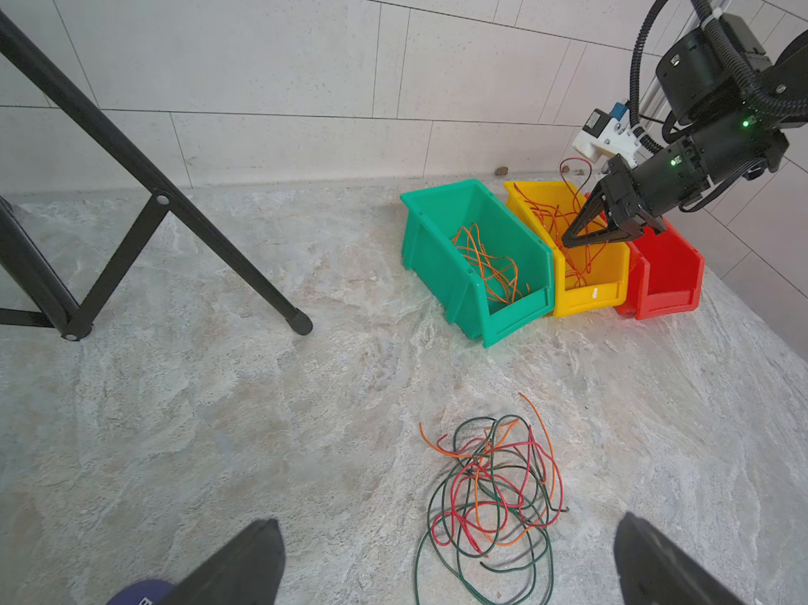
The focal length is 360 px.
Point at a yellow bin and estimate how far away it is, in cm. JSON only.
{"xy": [597, 290], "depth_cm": 45.1}
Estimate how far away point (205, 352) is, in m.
0.324
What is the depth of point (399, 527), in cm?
28.3
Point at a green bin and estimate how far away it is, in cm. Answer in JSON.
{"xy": [460, 204], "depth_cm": 47.1}
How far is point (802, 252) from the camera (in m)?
0.572
